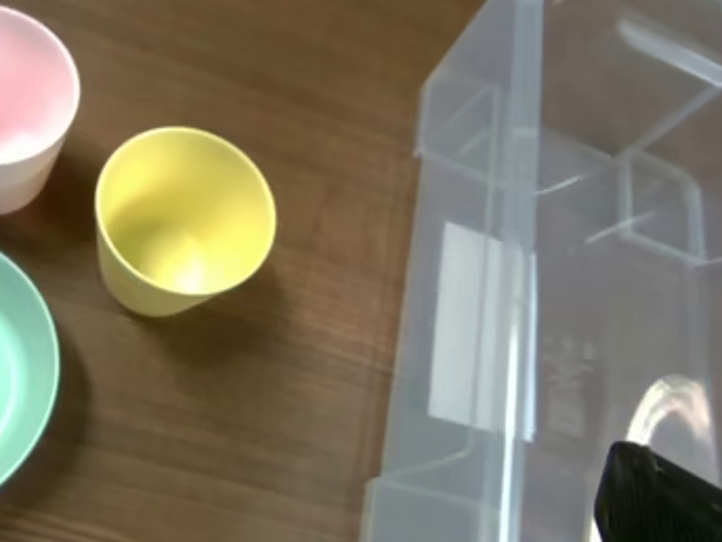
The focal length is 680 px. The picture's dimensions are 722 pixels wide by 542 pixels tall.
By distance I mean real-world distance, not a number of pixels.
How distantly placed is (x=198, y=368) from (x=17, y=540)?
112mm

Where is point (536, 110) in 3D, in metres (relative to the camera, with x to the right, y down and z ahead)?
(0.078, -0.073, 0.315)

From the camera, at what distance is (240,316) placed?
36.4cm

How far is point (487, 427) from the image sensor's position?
26.7 centimetres

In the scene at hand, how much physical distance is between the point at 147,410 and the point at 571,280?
29.0 centimetres

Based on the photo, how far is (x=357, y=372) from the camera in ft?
1.267

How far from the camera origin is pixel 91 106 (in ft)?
1.184

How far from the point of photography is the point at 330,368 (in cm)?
37.9

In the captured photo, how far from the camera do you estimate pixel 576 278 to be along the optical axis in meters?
0.476

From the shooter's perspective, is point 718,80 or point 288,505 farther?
point 718,80

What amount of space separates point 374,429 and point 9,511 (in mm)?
187

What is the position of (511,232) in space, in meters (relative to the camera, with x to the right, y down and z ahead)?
(0.061, -0.017, 0.292)

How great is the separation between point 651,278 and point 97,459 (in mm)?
389

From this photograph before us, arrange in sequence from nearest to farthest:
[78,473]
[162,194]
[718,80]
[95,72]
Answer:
[78,473] < [162,194] < [95,72] < [718,80]

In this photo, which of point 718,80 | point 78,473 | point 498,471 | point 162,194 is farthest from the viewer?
point 718,80

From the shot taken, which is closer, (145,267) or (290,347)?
(145,267)

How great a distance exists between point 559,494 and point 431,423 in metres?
0.142

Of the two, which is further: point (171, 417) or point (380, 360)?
point (380, 360)

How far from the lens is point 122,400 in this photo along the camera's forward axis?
32.4 cm

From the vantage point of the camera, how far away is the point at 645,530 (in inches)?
3.56

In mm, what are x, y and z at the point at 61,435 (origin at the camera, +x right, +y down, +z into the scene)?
(-140, 77, 307)

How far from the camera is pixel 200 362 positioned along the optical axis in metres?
0.347

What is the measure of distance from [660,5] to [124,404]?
377 millimetres
